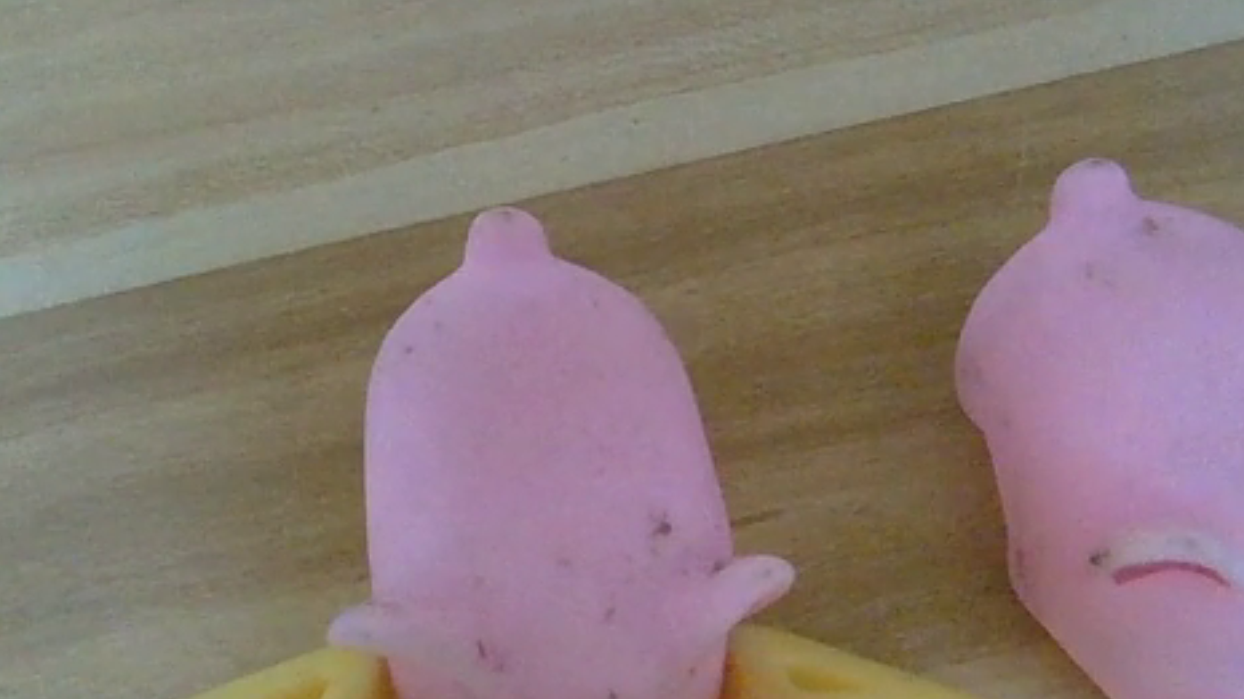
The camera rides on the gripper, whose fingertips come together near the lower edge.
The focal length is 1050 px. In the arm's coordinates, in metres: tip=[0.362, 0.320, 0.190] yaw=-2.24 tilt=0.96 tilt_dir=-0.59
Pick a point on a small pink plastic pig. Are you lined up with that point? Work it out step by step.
Small pink plastic pig: at (563, 587)
Going straight down, the gripper lands at: (558, 683)
Offset right in the picture ≈ 0.003 m
Offset up in the picture ≈ 0.002 m
Picture right, in the arm's axes = (cos(yaw), sin(yaw)) = (cos(-2.24), sin(-2.24)) = (-0.620, -0.784)
Picture up, in the arm's axes = (-sin(yaw), cos(yaw)) = (0.784, -0.620)
Move = offset right × picture right + offset up × picture up = 0.003 × (-0.620, -0.784) + 0.002 × (0.784, -0.620) = (0.000, -0.004) m
Goal = tip + move = (0.362, 0.320) + (0.000, -0.004) = (0.362, 0.316) m
Distance to move = √(0.000² + (-0.004)²) = 0.004 m
Lined up (within 0.02 m)? 0.004 < 0.02, so yes
